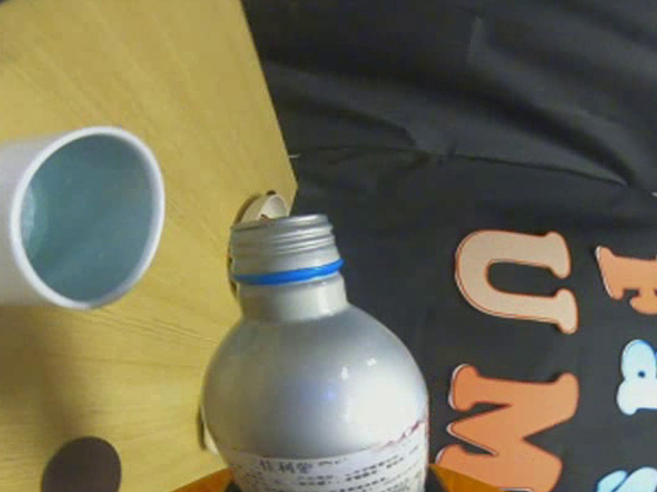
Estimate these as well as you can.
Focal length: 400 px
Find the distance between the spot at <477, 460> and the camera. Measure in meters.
0.656 m

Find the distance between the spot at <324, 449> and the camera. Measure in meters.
0.081 m

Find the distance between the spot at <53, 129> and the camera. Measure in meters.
0.207 m

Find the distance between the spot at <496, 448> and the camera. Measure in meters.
0.660 m

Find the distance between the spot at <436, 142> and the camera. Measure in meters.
0.808 m

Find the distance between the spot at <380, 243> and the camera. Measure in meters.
0.849 m

